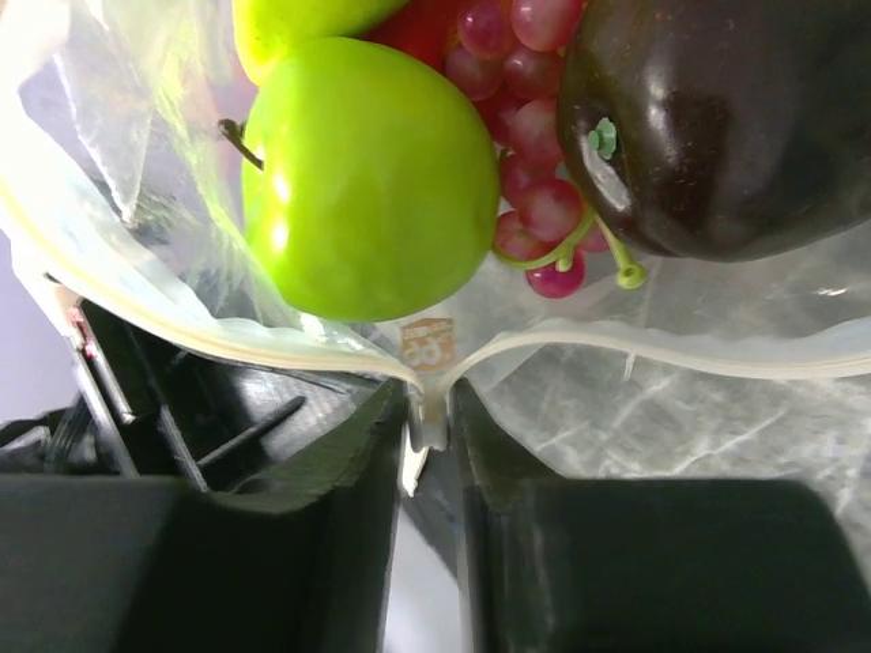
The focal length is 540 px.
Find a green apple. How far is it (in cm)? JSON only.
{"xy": [373, 196], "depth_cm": 14.2}
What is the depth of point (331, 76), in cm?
14.0
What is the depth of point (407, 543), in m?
0.487
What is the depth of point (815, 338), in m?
0.146
